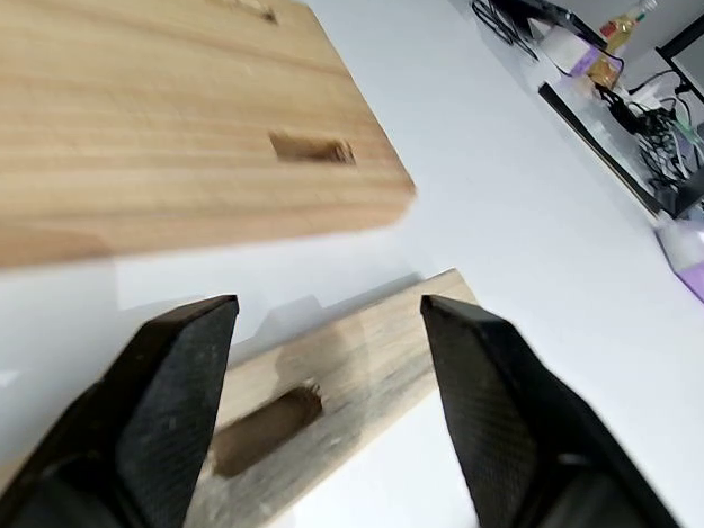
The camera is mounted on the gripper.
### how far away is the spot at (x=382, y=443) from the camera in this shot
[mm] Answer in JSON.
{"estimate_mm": 113}

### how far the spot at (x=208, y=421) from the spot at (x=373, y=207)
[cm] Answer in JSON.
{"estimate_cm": 11.2}

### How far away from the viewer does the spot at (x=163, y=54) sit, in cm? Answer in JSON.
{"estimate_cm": 13.4}

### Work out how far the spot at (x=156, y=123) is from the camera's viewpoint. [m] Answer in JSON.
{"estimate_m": 0.116}

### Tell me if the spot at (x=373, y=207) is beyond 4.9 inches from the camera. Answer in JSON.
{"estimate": true}

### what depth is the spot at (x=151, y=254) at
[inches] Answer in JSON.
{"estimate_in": 4.3}

